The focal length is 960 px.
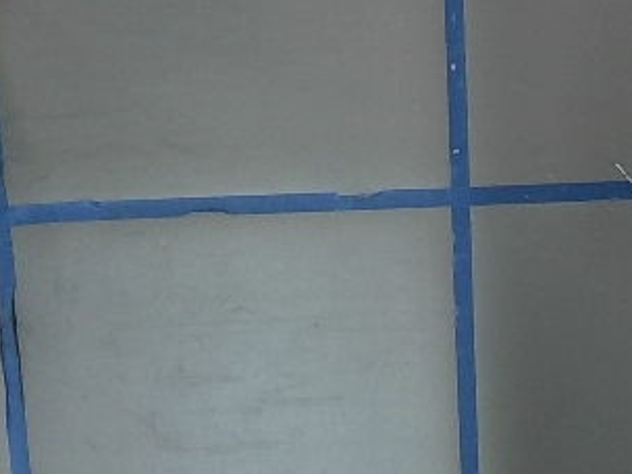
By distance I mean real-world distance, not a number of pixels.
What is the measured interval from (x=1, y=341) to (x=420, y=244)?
22.8cm

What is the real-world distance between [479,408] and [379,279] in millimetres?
87

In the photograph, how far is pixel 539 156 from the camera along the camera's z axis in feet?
1.61

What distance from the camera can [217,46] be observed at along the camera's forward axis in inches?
20.01

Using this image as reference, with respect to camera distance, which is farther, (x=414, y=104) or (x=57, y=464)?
(x=57, y=464)

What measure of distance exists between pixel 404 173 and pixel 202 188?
10.5cm

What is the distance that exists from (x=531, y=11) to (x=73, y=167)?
0.818ft

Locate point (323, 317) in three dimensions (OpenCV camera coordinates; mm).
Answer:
(4, 42, 512)

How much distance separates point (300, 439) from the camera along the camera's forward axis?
518 mm

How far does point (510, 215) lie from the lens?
1.622 feet

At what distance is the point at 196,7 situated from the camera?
508 mm

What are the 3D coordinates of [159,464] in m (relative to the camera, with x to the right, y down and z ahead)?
(-0.083, 0.123, 0.529)

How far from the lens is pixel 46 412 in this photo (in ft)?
1.75

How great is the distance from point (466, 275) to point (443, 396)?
6.6 cm

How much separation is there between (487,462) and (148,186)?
0.23 meters

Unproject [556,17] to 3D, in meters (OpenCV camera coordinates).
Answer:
(0.122, -0.112, 0.484)

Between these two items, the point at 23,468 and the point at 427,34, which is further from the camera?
the point at 23,468

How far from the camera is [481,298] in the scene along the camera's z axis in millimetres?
500

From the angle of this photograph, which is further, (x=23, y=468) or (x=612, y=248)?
(x=23, y=468)

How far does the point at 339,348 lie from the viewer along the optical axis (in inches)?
20.14

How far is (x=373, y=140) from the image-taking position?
50.1 cm
